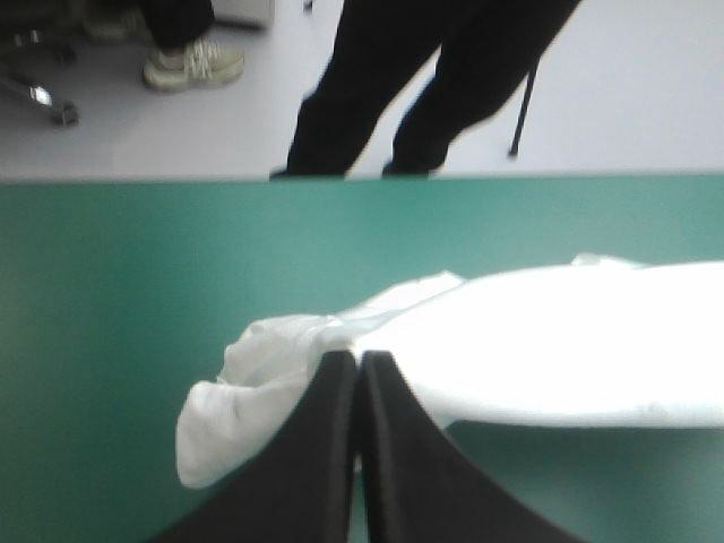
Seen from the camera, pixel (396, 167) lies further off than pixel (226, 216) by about 3.2 ft.
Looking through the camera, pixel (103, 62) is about 5.5 ft away.
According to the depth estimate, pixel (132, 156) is 4.9 ft from the camera.
